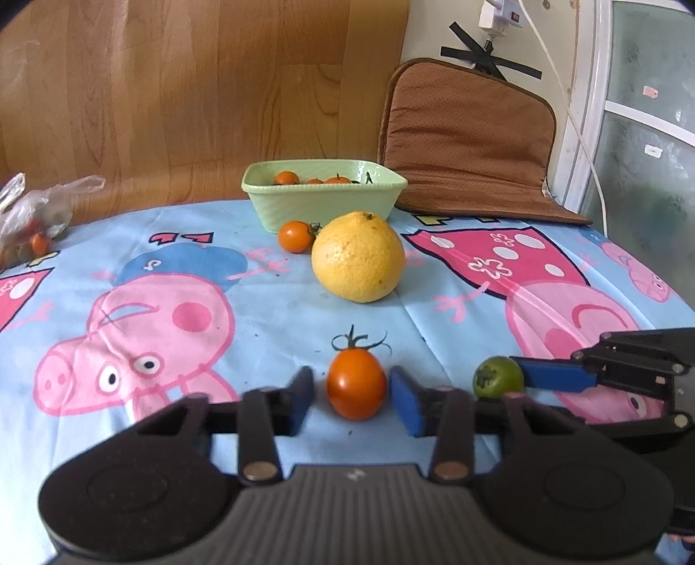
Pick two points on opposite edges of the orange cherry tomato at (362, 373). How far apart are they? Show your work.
Actual span ≈ 2.6 cm
Endpoints: (327, 373), (384, 373)
Span in pixels = 384 - 327 = 57 px
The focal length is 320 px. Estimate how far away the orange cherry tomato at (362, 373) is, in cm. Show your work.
Depth = focal length × actual span / span in pixels = 320 × 2.6 / 57 = 14.6 cm
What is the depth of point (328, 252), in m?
0.206
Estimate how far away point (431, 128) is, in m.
0.453
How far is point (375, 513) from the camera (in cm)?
4.6
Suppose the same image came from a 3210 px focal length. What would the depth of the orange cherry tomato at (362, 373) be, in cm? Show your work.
Depth = focal length × actual span / span in pixels = 3210 × 2.6 / 57 = 146.4 cm
